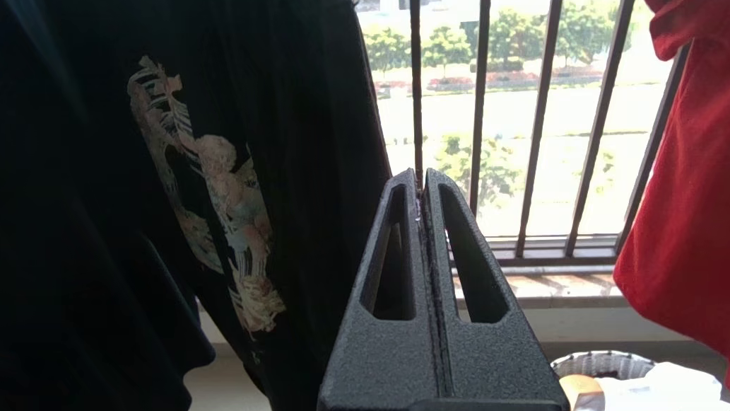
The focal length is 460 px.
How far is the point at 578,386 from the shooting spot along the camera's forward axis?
2.722 feet

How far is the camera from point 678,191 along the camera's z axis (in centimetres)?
55.6

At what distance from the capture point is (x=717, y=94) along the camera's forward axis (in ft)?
1.612

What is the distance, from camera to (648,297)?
60.5 cm

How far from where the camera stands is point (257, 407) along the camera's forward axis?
1005 mm

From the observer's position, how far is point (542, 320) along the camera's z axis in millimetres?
1002
